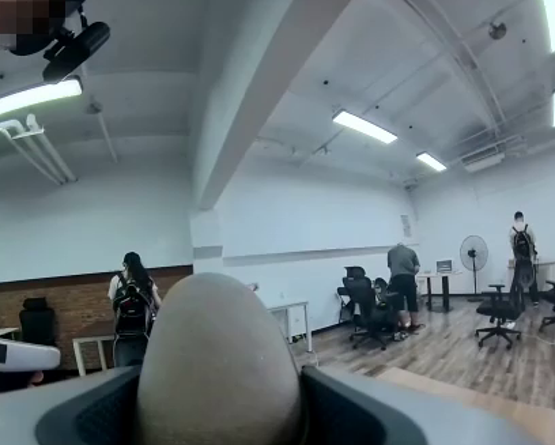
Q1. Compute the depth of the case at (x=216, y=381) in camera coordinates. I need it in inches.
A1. Depth: 2.5in.

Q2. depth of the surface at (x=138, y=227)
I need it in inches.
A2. I'd estimate 88.9in.

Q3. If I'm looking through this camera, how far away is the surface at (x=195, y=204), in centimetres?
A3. About 256.5cm from the camera.

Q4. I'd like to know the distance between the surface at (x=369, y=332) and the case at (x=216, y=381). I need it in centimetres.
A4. It's about 341.7cm.

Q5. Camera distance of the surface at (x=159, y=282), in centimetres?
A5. Roughly 228.9cm.

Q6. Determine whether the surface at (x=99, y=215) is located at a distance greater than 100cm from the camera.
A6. Yes.

